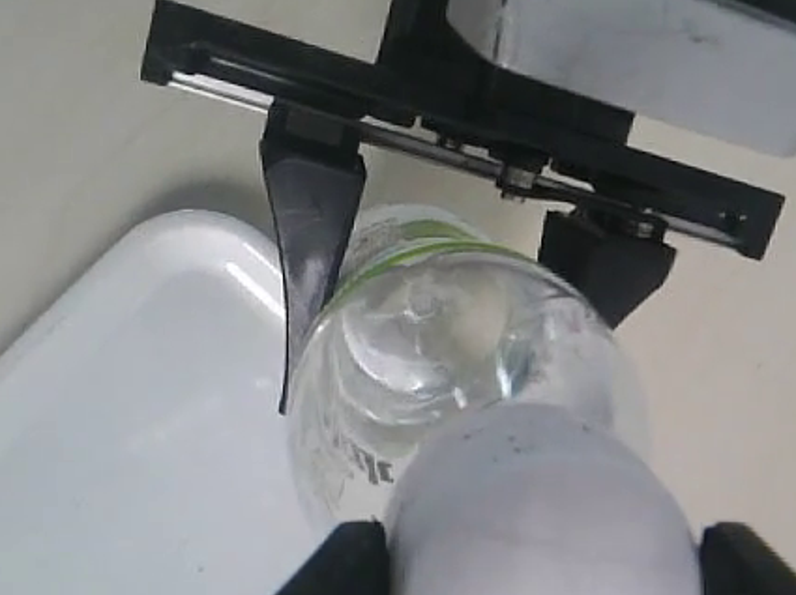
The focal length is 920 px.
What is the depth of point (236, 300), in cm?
31.4
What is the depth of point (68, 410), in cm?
28.7
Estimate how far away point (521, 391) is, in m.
0.162
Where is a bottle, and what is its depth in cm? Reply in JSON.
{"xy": [444, 324], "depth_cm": 17.1}
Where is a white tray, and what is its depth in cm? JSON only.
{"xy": [122, 521], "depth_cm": 29.5}
